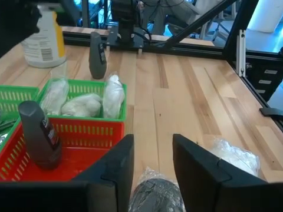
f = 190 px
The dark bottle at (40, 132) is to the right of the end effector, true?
no
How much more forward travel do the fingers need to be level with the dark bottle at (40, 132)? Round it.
roughly 11 centimetres
